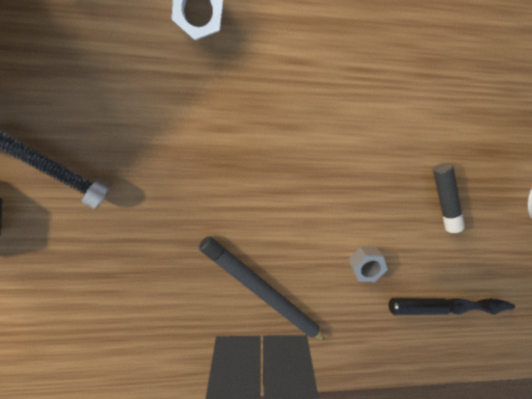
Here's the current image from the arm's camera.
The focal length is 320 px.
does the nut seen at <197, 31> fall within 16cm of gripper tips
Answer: yes
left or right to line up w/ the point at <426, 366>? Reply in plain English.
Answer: Right.
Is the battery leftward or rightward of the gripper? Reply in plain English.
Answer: Looks like right.
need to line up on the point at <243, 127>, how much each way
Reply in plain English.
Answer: 0.8cm left and 5.9cm up in the gripper's frame.
